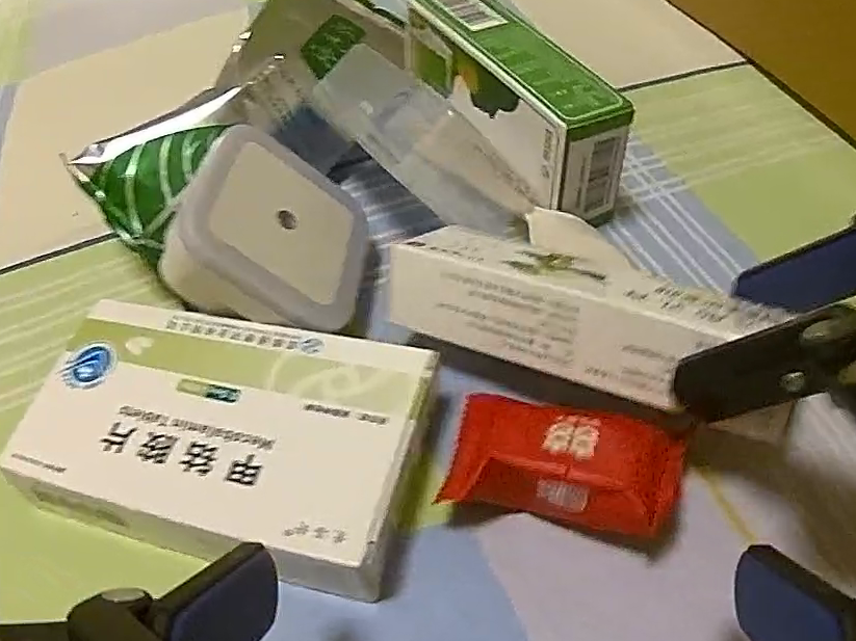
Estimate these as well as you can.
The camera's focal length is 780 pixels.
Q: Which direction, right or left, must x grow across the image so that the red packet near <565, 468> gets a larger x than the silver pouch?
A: Right.
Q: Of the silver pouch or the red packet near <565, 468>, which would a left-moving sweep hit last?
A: The silver pouch.
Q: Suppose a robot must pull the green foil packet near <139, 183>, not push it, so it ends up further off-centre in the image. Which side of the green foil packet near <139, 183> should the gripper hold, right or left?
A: Left.
